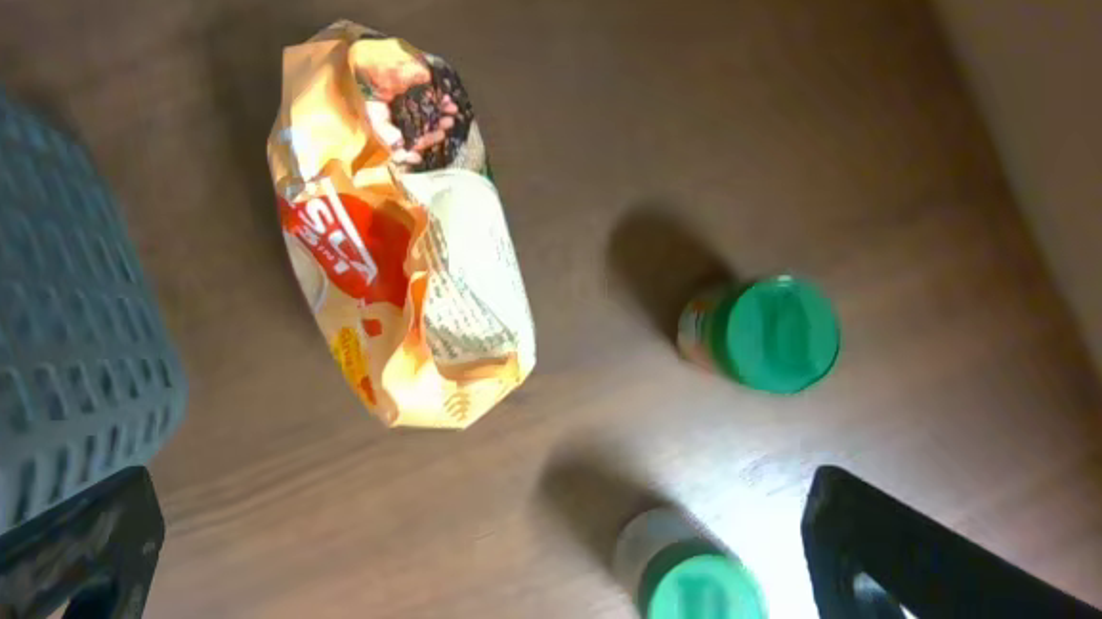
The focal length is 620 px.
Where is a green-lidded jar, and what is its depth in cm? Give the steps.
Pixel: (759, 325)
Endpoints: (678, 334), (839, 334)
Size in the image = 839 - 678 = 161 px
Actual size ≈ 9.2 cm
Distance from the camera = focal length × actual size / size in the image = 620 × 9.2 / 161 = 35.4 cm
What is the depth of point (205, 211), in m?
0.414
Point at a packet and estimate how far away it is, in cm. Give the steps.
Pixel: (390, 211)
Endpoints: (336, 24), (450, 427)
Size in the image = √((450 - 336)² + (427 - 24)²) = 419 px
Actual size ≈ 18.5 cm
Distance from the camera = focal length × actual size / size in the image = 620 × 18.5 / 419 = 27.4 cm
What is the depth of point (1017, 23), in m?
0.389
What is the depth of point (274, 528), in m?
0.404
